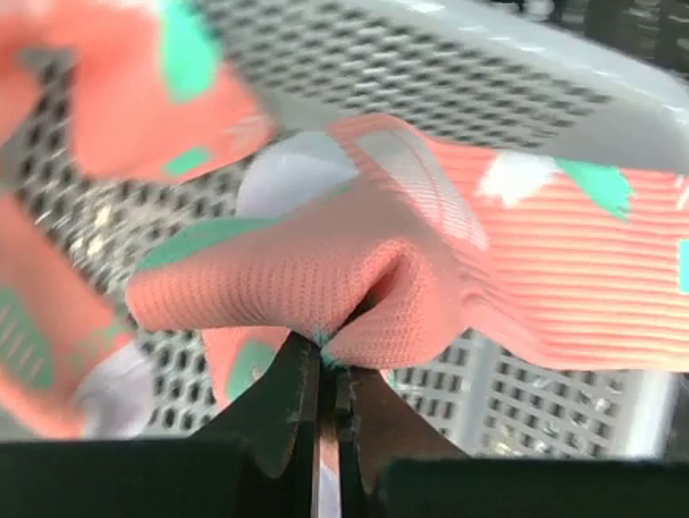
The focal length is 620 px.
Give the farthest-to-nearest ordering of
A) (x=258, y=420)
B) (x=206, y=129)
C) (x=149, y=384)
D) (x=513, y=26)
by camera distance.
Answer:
1. (x=149, y=384)
2. (x=206, y=129)
3. (x=513, y=26)
4. (x=258, y=420)

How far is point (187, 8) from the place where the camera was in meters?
0.246

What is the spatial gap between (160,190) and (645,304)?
230 mm

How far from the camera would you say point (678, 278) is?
0.752 feet

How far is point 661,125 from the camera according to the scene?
271mm

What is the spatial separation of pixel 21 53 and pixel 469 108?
0.674 feet

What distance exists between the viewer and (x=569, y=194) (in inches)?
8.71

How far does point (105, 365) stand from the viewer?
0.299 meters

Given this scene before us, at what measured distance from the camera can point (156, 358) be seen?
1.043ft

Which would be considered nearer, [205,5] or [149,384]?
[205,5]

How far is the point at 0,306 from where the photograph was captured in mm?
263

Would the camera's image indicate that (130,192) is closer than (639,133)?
No

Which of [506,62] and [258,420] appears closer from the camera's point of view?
[258,420]

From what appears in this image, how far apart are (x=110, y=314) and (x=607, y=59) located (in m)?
0.257

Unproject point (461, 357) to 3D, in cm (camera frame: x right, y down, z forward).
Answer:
(6.7, 5.6, 35.4)

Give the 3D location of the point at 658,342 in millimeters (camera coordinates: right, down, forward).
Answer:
(114, 31, 224)

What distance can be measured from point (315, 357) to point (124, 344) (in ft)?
0.709

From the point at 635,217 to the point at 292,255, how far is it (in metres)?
0.154

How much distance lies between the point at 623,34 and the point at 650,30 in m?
0.019

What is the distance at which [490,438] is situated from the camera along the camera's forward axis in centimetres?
33.6

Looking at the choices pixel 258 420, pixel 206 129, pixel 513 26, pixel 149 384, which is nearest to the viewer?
pixel 258 420

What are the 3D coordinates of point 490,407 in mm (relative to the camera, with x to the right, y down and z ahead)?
(81, 83, 343)

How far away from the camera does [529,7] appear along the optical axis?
1.186ft
